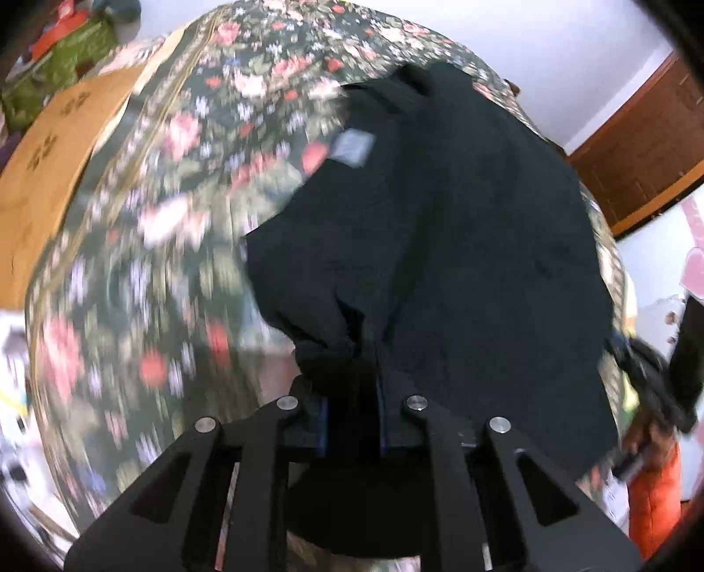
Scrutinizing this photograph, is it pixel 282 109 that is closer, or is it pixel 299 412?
pixel 299 412

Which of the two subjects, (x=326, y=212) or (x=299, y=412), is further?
(x=326, y=212)

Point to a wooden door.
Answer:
(638,150)

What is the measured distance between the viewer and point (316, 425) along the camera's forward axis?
0.071 meters

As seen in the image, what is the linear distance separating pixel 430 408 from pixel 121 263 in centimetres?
20.5

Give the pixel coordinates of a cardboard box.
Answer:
[49, 176]

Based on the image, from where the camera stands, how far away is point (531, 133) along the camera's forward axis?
0.254 meters

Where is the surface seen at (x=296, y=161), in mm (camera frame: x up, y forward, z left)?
(83, 166, 38)

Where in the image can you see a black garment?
[462, 247]

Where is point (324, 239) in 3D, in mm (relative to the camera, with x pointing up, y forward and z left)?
(22, 131, 13)

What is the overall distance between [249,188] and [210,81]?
26.6cm

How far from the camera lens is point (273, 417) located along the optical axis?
70 millimetres

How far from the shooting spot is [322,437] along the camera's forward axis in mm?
67

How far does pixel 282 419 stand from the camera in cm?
7.0

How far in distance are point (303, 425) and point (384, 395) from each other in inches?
1.09

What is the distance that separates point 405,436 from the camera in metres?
0.066

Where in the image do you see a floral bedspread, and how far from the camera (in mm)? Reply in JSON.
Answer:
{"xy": [167, 247], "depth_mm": 148}

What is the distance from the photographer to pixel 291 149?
18.7 cm

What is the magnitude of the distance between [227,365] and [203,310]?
0.033m

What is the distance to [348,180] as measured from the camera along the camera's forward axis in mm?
154

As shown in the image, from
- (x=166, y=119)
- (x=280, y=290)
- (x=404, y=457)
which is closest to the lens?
(x=404, y=457)
